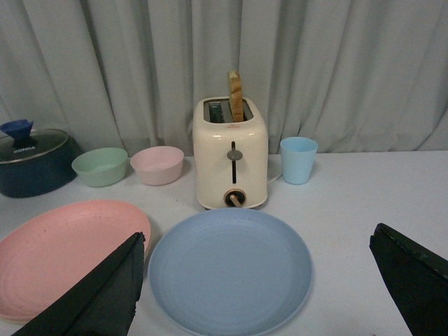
Question: How far up or down in the gripper frame must the TCP shift to be aligned with the blue plate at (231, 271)? In inches, please.
Answer: Offset is 10.1 inches down.

Question: What is the forward (approach-axis) distance from the jaw tips to the blue plate? In inches, please.
Answer: It's 7.9 inches.

